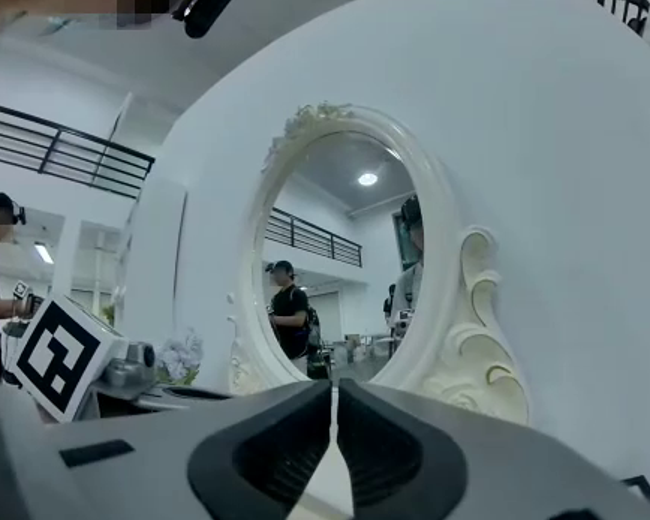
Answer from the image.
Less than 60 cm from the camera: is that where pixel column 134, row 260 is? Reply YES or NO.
NO.

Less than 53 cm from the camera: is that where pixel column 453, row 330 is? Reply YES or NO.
YES.

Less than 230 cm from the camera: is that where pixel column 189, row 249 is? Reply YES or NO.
YES.

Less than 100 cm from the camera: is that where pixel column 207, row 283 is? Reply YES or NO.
YES.

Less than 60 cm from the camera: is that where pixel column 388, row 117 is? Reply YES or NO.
YES.

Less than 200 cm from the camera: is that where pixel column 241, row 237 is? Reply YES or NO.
YES.

